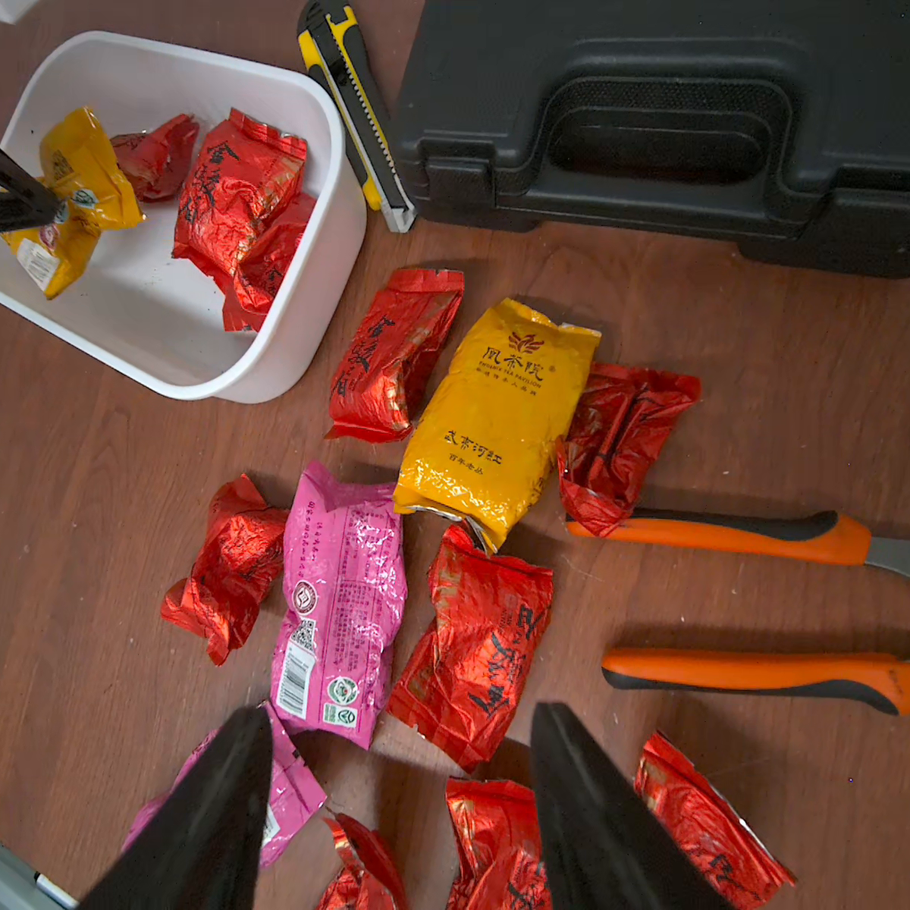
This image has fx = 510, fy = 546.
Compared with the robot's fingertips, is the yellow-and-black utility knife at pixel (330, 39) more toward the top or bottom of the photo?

Top

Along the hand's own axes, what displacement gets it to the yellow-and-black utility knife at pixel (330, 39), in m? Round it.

Left: 0.05 m, then up: 0.16 m, then forward: 0.32 m

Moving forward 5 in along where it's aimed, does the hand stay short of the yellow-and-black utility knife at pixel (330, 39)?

Yes

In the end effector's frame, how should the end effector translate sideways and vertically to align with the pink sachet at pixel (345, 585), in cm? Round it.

Left: 3 cm, then down: 7 cm

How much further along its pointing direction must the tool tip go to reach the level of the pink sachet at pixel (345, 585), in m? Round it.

About 0.13 m

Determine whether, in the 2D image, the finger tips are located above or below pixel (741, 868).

Above

